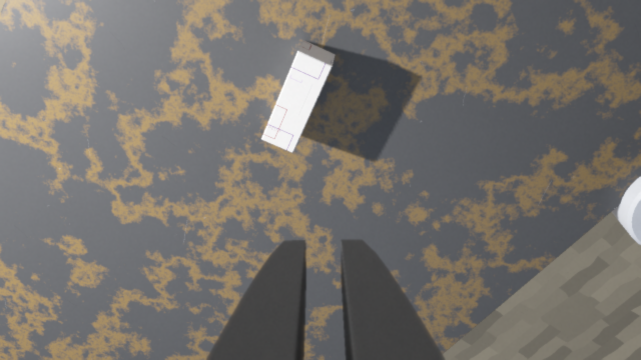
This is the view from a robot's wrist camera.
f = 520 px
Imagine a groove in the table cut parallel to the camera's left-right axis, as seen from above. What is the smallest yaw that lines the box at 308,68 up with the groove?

66°

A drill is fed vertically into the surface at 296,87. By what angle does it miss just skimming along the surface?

90°

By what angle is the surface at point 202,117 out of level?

0°

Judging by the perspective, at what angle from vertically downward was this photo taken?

27°

